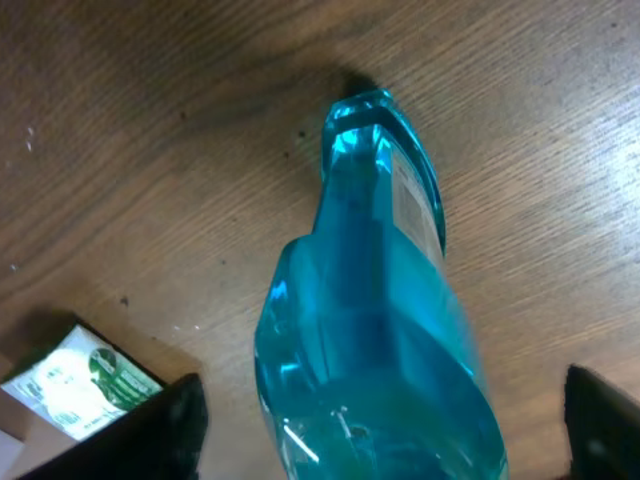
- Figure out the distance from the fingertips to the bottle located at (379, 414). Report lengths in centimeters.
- 3.6 cm.
